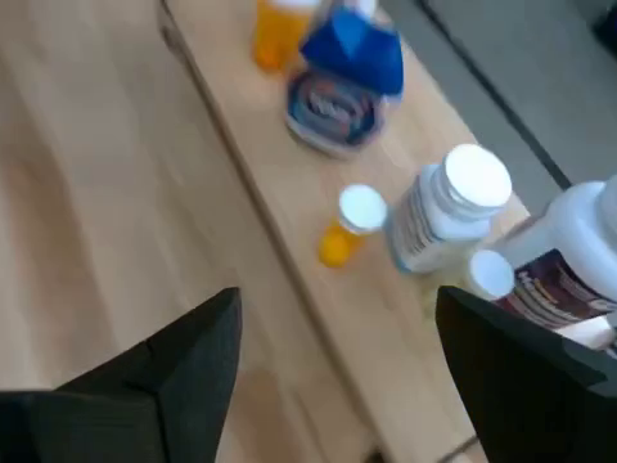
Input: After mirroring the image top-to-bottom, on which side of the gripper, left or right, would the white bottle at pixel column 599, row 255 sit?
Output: Right.
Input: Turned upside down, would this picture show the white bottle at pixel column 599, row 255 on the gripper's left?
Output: Yes.
